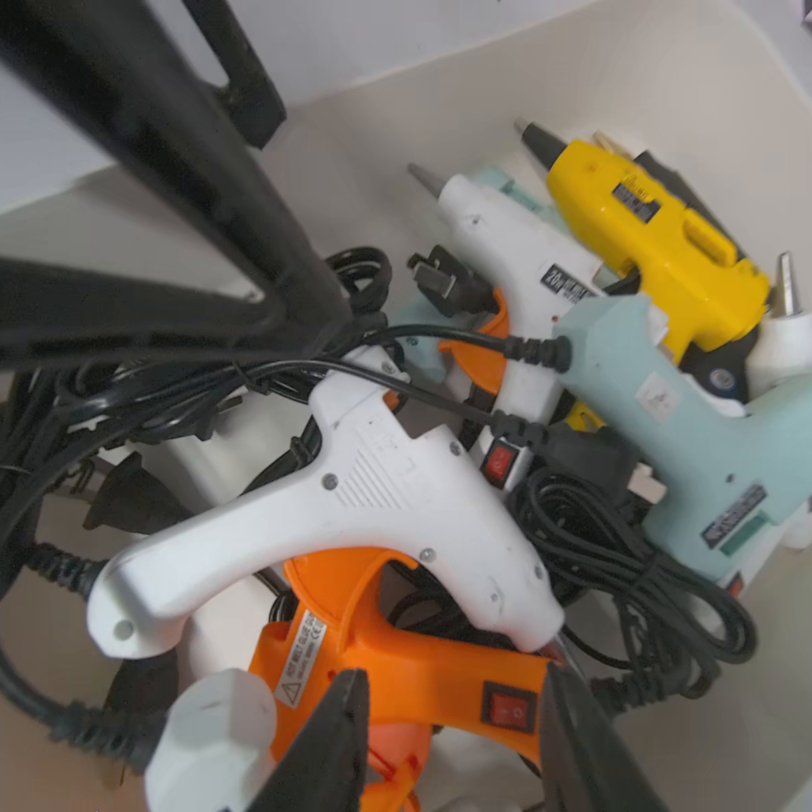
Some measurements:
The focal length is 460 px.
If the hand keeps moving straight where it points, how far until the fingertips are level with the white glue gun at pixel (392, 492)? approximately 45 millimeters
